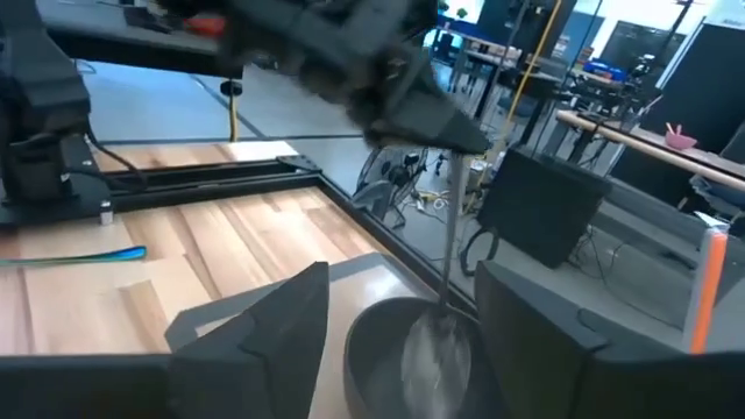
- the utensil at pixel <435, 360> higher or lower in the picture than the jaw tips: lower
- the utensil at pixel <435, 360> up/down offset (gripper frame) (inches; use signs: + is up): -7.6
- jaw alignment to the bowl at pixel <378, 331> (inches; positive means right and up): (-0.1, -6.3)
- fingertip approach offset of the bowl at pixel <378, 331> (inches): 7.0
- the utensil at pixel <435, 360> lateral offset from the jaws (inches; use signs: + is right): +2.0
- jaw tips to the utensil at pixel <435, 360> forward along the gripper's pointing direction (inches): 7.1
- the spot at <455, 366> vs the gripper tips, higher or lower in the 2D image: lower
